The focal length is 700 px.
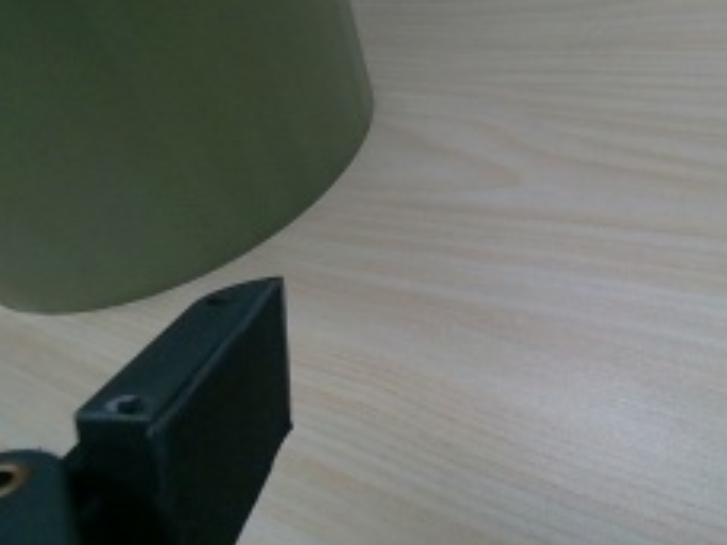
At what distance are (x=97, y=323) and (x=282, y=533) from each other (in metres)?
0.10

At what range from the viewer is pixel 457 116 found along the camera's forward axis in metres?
0.24

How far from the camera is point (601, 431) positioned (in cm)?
14.0

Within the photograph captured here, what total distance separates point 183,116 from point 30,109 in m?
0.04

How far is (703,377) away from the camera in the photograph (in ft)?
0.46

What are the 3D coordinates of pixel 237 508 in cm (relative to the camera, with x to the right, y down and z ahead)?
(-1.4, 2.7, 8.2)

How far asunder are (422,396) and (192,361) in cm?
9.4

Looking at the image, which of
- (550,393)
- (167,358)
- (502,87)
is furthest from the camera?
(502,87)

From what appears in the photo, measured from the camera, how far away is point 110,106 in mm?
183

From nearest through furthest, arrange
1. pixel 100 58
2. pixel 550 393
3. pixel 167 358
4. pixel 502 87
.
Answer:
pixel 167 358
pixel 550 393
pixel 100 58
pixel 502 87

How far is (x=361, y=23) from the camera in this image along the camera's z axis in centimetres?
32.3

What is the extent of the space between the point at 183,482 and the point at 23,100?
0.14 metres

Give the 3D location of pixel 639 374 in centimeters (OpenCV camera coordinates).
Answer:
(6.1, 2.3, 14.7)

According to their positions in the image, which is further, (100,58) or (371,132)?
(371,132)

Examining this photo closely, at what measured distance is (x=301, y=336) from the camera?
0.19 metres

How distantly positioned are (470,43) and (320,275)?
0.432ft

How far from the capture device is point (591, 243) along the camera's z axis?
17.9cm

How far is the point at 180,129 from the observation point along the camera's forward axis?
19.4cm

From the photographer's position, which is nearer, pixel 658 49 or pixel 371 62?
pixel 658 49

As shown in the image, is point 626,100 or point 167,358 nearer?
point 167,358

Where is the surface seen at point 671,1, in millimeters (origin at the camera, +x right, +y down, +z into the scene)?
(119, -106, 254)

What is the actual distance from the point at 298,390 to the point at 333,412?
0.01m

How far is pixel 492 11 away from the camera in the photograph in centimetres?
29.3
